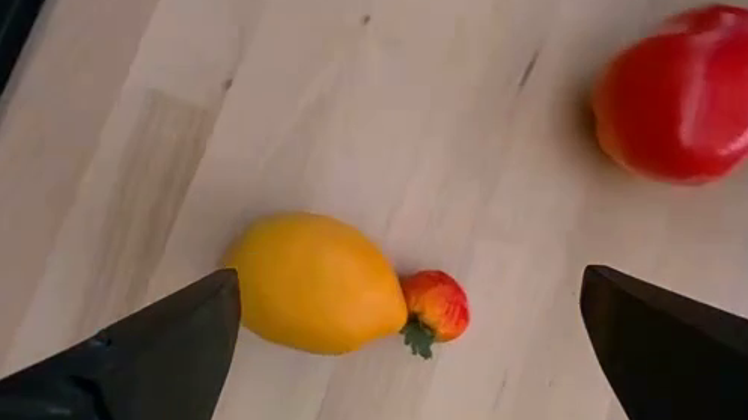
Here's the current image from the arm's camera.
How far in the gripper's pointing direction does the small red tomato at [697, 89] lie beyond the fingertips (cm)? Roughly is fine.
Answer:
11 centimeters
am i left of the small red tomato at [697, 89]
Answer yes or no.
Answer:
yes
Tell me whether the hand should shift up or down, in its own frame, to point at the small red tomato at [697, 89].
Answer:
up
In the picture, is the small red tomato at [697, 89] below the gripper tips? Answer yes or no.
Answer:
no
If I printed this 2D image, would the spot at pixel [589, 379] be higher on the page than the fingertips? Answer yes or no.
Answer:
no
